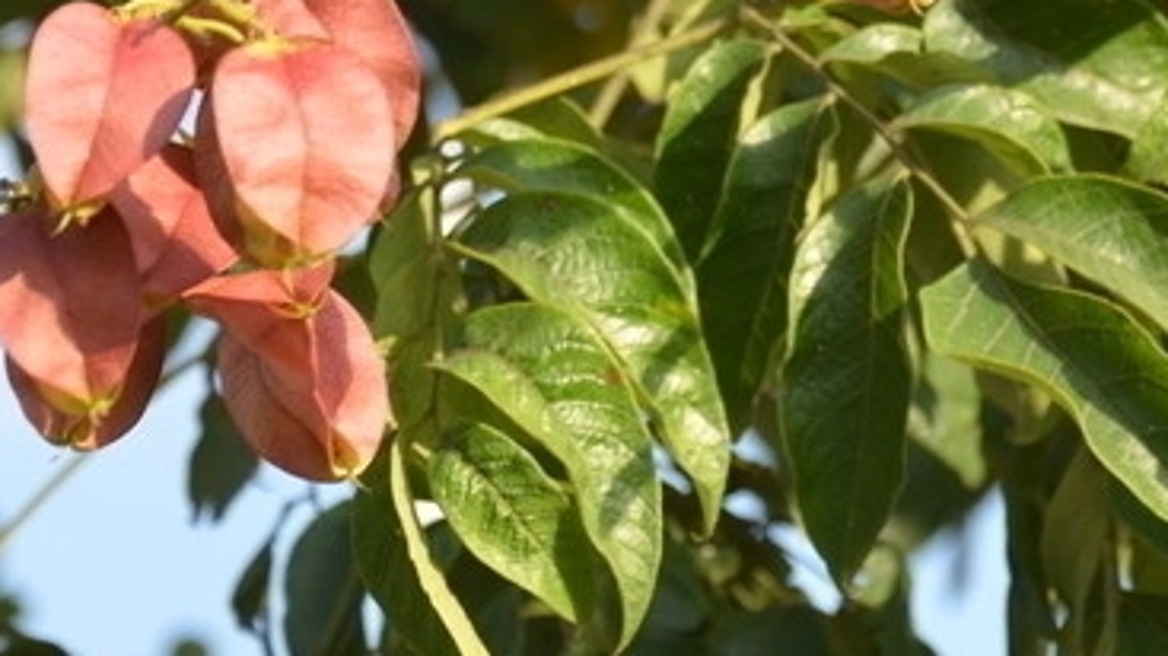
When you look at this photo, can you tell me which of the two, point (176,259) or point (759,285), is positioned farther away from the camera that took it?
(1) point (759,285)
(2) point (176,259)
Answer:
1
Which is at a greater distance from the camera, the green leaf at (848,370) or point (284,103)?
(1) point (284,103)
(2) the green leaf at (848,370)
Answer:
2
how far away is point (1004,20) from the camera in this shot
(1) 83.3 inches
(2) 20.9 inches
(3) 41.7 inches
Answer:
3
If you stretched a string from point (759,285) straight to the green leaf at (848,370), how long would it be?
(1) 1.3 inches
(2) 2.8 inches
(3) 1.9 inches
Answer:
1
